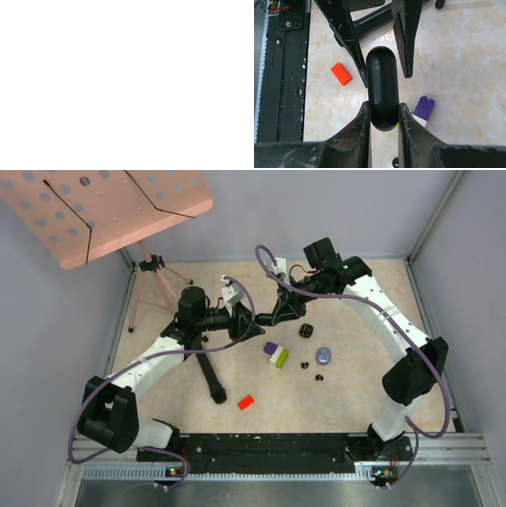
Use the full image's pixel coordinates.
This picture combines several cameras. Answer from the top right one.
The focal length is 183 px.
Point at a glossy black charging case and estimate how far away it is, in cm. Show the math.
Position in the image: (382, 85)
Edges: (379, 46), (385, 131)
Size in pixels = √((385 - 379)² + (131 - 46)²) = 85 px
True size ≈ 6.6 cm
Depth = focal length · true size / size in pixels = 183 · 6.6 / 85 = 14.2 cm
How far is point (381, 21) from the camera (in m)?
0.407
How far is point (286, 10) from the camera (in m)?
0.471
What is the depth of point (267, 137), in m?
0.428
